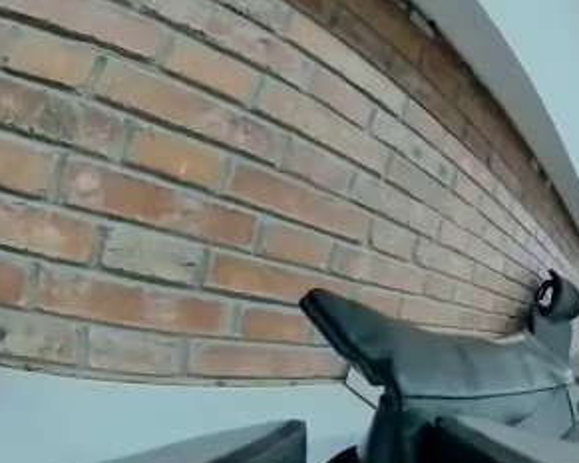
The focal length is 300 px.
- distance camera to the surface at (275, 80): 41 cm.
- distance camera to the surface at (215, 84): 38 cm.
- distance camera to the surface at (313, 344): 46 cm.
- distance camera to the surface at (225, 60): 38 cm.
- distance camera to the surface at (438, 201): 56 cm.
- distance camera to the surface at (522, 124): 59 cm.
